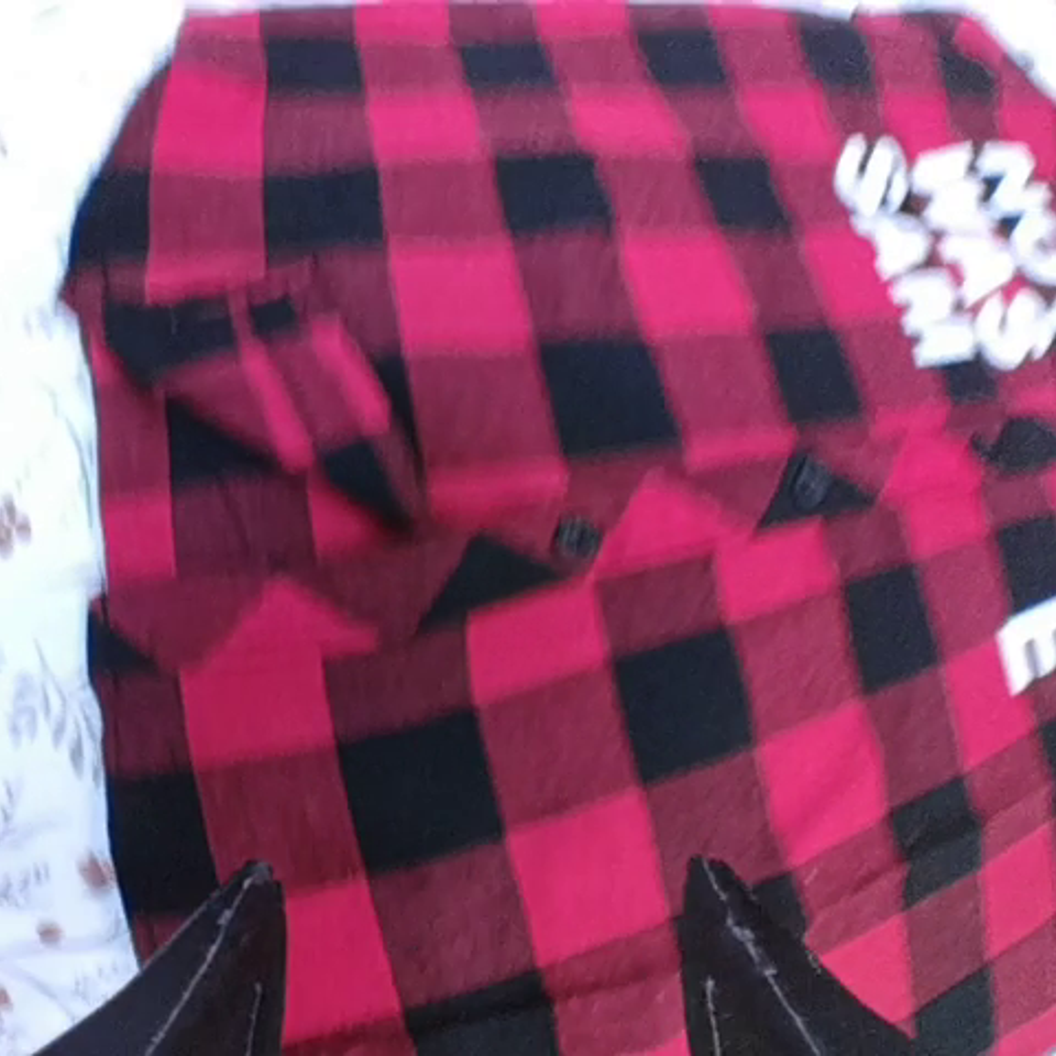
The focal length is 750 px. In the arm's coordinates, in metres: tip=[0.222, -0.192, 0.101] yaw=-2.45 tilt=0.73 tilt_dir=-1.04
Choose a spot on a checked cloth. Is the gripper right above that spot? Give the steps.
Checked cloth: pixel (621, 551)
Going straight down, the gripper lands at: (430, 815)
Offset right in the image ≈ 0.054 m
Offset up in the image ≈ 0.073 m
Image right, in the arm's axes = (cos(yaw), sin(yaw)) = (cos(-2.45), sin(-2.45)) = (-0.770, -0.638)
Image up, in the arm's axes = (-sin(yaw), cos(yaw)) = (0.638, -0.770)
Move = offset right × image right + offset up × image up = 0.054 × (-0.770, -0.638) + 0.073 × (0.638, -0.770) = (0.005, -0.091) m
Target = tip + move = (0.222, -0.192) + (0.005, -0.091) = (0.227, -0.283) m
Distance to move = √(0.005² + (-0.091)²) = 0.091 m
Lined up (within 0.02 m)? 0.091 ≥ 0.02, so no
